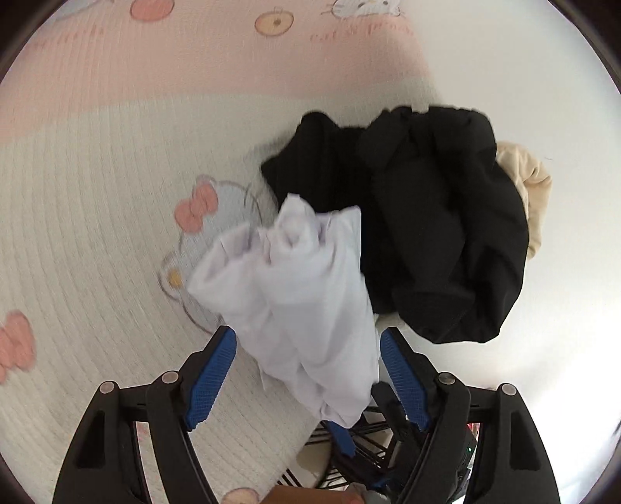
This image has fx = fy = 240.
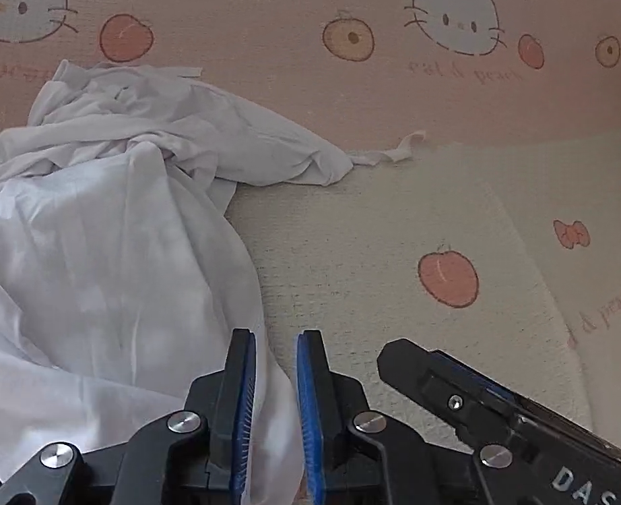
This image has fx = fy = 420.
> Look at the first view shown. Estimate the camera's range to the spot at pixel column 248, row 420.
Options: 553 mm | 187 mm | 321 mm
187 mm
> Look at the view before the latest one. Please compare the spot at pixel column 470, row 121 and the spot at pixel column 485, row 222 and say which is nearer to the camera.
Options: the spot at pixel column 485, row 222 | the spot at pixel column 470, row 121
the spot at pixel column 470, row 121
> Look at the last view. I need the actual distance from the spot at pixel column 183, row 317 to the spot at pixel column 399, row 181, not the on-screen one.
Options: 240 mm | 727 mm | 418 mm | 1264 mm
240 mm
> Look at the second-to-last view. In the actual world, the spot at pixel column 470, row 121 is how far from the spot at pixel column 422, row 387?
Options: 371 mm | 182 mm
182 mm
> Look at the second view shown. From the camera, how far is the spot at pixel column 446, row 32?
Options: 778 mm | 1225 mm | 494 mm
494 mm
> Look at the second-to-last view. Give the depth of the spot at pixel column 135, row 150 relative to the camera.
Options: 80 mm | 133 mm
133 mm
